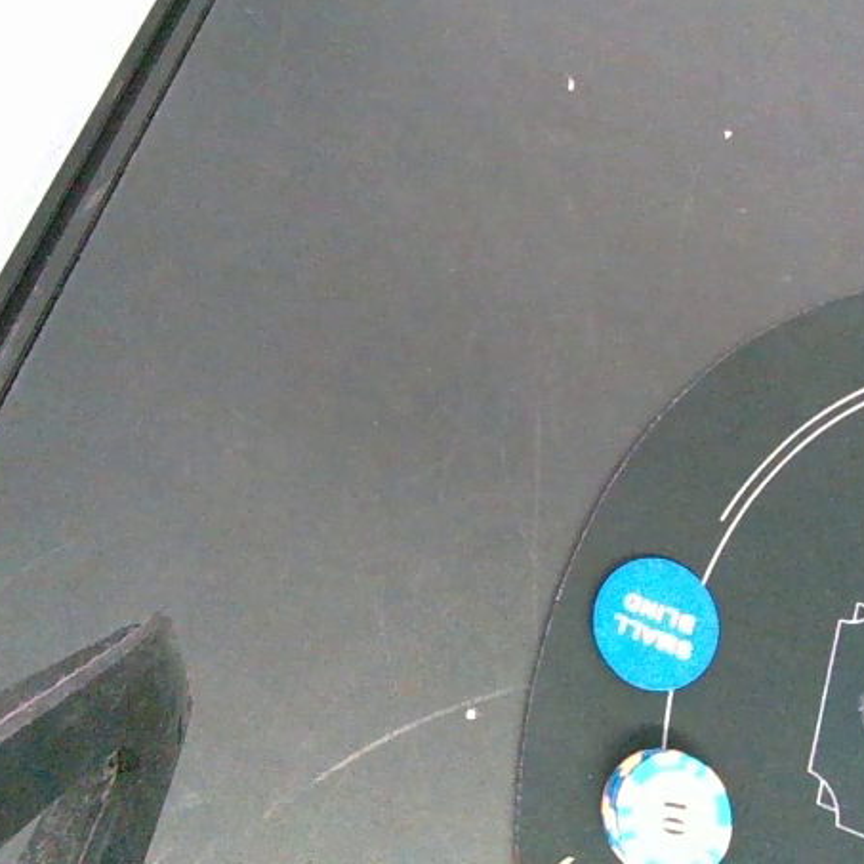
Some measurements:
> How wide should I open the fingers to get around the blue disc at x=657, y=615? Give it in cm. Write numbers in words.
five centimetres
